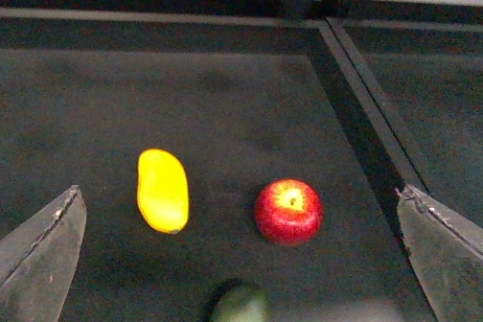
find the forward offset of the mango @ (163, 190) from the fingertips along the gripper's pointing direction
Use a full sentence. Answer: In the gripper's forward direction, the gap from the tips to the mango @ (163, 190) measures 27.2 cm.
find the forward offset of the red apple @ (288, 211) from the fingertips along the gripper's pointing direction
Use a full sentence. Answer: In the gripper's forward direction, the gap from the tips to the red apple @ (288, 211) measures 25.0 cm.
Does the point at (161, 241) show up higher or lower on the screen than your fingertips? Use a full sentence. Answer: The point at (161, 241) is lower in the photo.
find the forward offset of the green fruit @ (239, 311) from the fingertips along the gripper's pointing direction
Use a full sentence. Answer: In the gripper's forward direction, the gap from the tips to the green fruit @ (239, 311) measures 15.2 cm.
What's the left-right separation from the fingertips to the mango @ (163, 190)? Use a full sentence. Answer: Compared with the fingertips, the mango @ (163, 190) sits off to the side by 5.7 cm to the left.
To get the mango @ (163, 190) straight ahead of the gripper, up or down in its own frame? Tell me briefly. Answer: It's down in the gripper's frame.
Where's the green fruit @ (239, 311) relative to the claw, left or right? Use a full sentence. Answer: Horizontally, the green fruit @ (239, 311) is offset from the gripper to the right.
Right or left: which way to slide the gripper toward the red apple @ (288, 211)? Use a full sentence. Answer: With respect to the fingers, the red apple @ (288, 211) is located on the right.
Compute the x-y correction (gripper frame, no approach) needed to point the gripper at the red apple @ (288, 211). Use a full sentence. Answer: Move the gripper 9.1 cm to the right and 25.5 cm down.
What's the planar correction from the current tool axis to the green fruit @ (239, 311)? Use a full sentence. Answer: It's 2.7 cm to the right and 29.5 cm down in the gripper's frame.
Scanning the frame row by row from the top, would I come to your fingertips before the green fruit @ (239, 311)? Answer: Yes.
